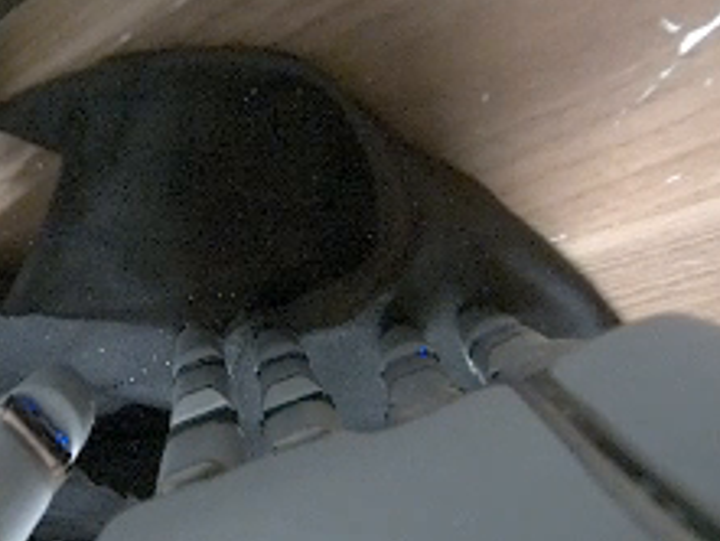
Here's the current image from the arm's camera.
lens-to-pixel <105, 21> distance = 11.5 centimeters
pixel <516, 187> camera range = 16.3 centimeters
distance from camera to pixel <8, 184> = 14.5 centimeters
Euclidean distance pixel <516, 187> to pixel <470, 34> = 4.5 centimeters
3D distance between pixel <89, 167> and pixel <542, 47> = 8.1 centimeters
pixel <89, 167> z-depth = 12.8 centimeters
